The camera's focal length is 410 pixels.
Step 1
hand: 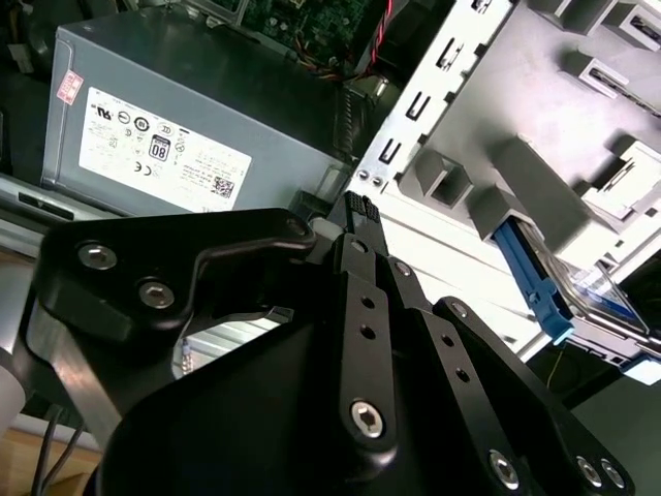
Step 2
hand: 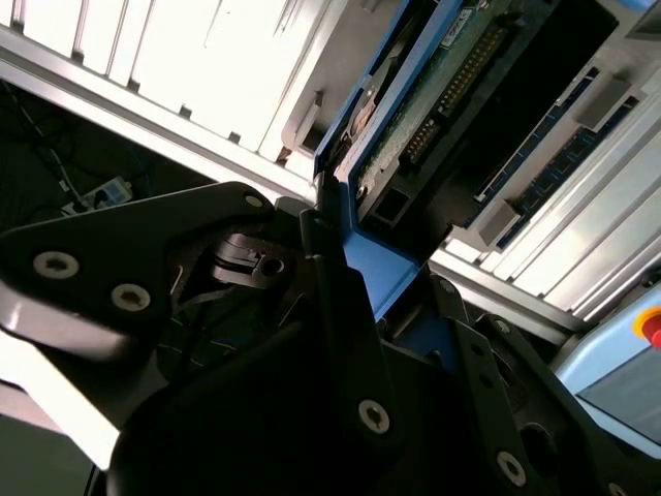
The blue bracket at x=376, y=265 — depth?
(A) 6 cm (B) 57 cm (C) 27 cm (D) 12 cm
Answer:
D
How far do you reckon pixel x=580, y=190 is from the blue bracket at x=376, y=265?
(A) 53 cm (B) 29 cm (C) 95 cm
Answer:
B
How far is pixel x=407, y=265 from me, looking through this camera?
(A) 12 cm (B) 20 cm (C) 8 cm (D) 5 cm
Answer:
A
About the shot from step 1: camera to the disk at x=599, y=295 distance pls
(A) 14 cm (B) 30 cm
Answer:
B
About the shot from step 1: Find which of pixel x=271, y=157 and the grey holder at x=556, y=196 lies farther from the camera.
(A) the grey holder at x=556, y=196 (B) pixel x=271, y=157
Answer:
A
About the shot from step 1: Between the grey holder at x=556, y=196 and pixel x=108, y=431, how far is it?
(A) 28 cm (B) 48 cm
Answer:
A
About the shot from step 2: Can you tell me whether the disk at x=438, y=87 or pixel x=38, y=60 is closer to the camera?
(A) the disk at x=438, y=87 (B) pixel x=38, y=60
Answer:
A
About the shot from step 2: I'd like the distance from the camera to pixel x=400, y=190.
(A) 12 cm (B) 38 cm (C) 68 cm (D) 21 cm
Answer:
A
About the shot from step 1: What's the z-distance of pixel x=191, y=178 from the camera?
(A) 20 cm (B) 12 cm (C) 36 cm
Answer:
A
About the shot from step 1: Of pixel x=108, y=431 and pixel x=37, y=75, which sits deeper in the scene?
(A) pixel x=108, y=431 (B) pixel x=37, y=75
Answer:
B
